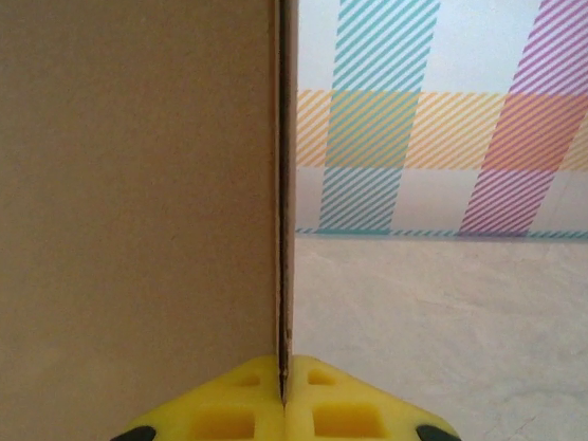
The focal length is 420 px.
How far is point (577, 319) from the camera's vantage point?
1.348 ft

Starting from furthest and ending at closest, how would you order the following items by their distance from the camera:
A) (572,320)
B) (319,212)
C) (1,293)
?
(319,212), (572,320), (1,293)

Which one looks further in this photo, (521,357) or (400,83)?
(400,83)

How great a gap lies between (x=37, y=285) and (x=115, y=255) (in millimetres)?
33

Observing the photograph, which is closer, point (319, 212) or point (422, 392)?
point (422, 392)

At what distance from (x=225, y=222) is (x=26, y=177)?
61mm

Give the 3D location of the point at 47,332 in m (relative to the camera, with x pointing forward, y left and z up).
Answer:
(0.142, 0.087, -0.040)

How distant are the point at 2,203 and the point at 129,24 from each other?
0.067 m

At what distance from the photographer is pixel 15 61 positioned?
108 millimetres

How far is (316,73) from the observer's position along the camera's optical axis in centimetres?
40.1

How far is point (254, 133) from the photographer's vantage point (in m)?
0.111

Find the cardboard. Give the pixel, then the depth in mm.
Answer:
[104,181], 118 mm

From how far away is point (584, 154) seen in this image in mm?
467

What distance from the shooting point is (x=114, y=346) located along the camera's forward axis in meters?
0.141

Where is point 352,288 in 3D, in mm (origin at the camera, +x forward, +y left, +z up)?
(430, -60, -70)

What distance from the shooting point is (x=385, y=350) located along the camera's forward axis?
1.223 feet

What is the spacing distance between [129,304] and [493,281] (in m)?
0.411

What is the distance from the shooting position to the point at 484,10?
0.372 m
